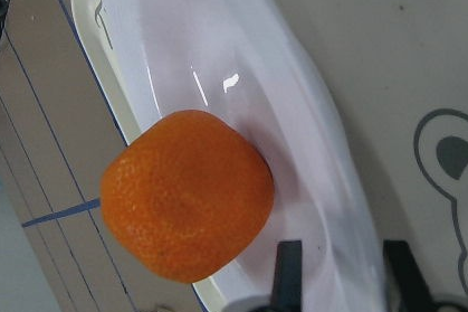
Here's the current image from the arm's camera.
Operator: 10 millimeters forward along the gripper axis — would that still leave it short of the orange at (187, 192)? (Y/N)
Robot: Y
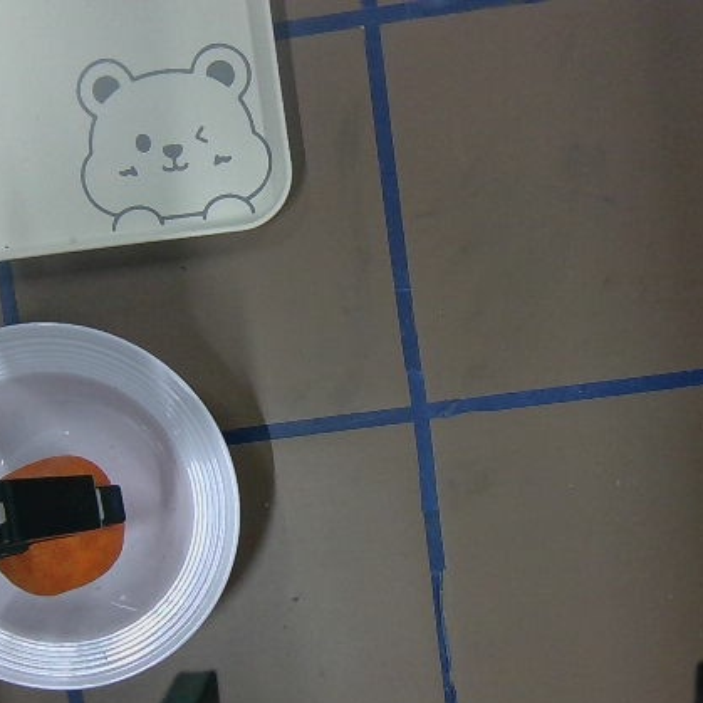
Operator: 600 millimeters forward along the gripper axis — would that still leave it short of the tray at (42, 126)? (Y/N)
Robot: N
